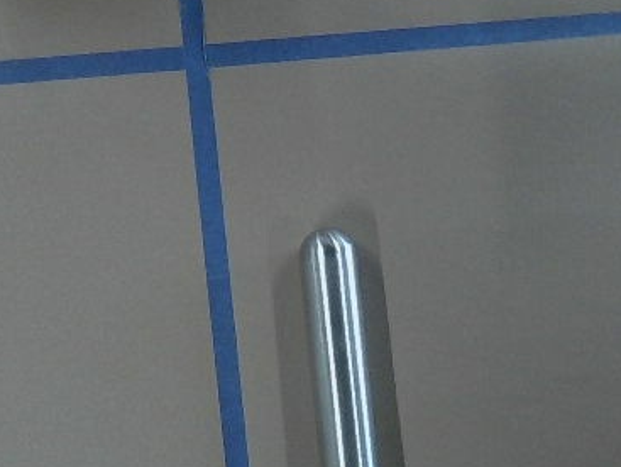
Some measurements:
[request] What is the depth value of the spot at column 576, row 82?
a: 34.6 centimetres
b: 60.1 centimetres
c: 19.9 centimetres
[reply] a
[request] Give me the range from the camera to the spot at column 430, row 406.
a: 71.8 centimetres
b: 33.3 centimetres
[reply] b
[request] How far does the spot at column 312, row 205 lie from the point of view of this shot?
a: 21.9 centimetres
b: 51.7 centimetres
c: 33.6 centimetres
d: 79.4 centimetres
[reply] c
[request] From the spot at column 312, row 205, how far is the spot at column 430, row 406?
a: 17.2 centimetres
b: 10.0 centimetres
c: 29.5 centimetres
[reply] b
